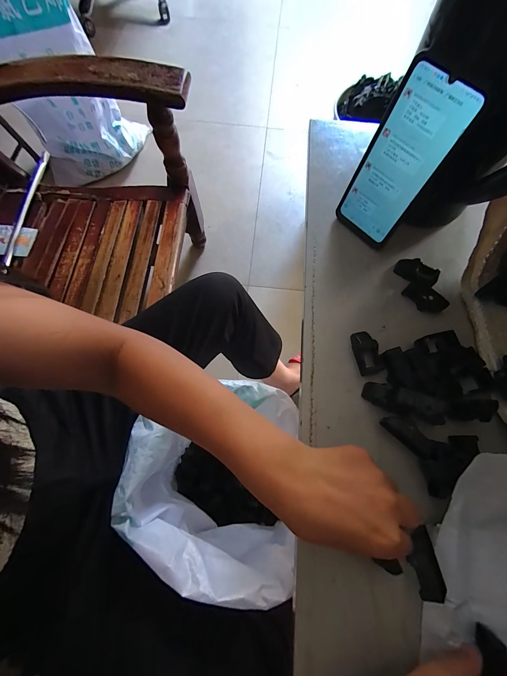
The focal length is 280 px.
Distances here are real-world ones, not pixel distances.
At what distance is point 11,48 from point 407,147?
119.3 centimetres

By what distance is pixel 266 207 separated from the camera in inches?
43.73

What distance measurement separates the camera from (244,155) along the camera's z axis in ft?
3.919

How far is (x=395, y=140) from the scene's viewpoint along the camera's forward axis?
0.912 ft

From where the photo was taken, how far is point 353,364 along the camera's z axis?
30.8cm

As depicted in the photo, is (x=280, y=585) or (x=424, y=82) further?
(x=280, y=585)

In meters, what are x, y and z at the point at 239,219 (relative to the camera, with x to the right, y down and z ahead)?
(-0.049, -0.456, 1.076)

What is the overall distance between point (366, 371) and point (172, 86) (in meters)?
0.619

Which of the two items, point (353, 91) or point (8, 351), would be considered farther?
point (353, 91)

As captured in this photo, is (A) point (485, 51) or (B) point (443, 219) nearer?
(A) point (485, 51)

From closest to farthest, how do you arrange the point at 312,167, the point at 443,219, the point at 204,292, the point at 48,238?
the point at 443,219
the point at 312,167
the point at 204,292
the point at 48,238

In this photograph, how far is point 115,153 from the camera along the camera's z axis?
1.086m

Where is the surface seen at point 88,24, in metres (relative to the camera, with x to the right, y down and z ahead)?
(-0.888, -1.713, 1.565)

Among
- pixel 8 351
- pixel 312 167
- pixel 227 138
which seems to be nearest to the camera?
pixel 8 351

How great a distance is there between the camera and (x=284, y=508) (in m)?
0.201

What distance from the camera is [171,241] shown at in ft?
2.263

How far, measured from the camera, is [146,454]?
388 millimetres

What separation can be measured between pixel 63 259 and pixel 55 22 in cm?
71.9

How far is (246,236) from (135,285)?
0.540 metres

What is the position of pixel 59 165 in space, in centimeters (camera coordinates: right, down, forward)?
(-73.9, -66.8, 112.0)

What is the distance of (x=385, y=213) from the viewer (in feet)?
1.064

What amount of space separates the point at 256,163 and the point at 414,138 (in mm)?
1067

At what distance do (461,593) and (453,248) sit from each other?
1.212 ft
